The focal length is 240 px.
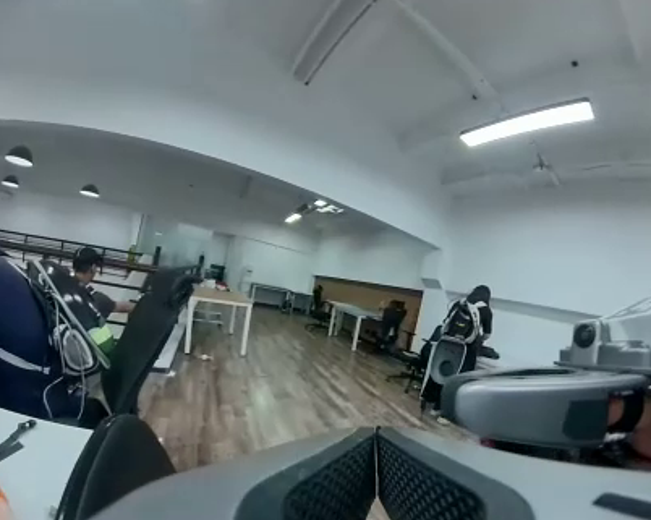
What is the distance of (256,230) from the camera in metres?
6.286

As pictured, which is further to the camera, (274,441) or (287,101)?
(287,101)

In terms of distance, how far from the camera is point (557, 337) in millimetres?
1908

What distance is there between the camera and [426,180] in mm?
3562

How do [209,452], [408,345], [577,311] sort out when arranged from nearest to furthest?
[209,452] < [577,311] < [408,345]

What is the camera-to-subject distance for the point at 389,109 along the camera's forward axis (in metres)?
2.867

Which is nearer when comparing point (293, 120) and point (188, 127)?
point (188, 127)

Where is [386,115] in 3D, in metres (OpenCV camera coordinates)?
(0.716, -1.912, 2.996)

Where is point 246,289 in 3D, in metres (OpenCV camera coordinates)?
(-1.977, 0.687, 6.103)

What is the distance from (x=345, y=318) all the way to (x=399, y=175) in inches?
154.43

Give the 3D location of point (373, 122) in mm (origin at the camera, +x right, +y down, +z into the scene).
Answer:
(580, -1891, 3163)

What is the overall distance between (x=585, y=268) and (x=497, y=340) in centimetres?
144.9

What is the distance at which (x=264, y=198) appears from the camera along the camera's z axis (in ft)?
20.249

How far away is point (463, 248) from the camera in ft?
11.267

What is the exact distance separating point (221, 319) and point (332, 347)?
2366 millimetres

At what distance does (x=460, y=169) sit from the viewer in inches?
132.36

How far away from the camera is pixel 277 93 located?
264.8 cm

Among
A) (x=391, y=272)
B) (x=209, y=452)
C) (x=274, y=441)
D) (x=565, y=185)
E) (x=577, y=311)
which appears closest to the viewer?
(x=209, y=452)

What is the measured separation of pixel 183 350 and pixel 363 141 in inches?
137.27

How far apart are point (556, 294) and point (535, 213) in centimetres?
113.0

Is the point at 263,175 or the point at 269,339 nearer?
the point at 263,175

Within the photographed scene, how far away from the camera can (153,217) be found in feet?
19.155

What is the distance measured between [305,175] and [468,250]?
8.444ft
